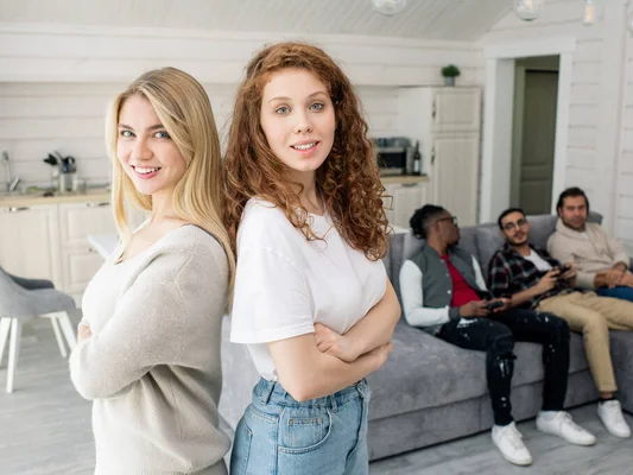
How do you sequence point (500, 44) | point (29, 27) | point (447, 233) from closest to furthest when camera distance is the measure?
point (447, 233)
point (29, 27)
point (500, 44)

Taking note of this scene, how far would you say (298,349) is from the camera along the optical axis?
4.03 feet

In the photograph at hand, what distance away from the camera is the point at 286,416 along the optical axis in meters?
1.31

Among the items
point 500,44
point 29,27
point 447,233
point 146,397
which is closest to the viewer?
point 146,397

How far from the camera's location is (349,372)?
133cm

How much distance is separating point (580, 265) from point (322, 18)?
3258 mm

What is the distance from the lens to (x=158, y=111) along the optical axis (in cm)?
128

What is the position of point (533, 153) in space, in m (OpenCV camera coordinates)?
(2.28, -0.88, 7.60)

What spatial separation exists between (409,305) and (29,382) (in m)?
2.20

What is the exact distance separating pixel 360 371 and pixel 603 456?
2.32m

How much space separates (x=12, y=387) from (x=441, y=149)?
4.46 metres

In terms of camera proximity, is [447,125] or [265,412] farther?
[447,125]

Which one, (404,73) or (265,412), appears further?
(404,73)

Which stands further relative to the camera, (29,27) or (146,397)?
(29,27)

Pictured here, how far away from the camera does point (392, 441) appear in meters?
3.17

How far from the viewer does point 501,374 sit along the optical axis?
326 centimetres

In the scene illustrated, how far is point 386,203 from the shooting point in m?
6.13

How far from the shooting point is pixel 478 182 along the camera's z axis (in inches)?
284

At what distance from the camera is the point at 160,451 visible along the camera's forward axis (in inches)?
51.5

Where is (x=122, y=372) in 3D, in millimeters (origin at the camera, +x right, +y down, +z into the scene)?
(-328, 228, 1229)

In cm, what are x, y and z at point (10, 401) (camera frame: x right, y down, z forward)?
(-162, 87, 384)

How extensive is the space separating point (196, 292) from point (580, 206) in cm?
354

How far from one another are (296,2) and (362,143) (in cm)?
486
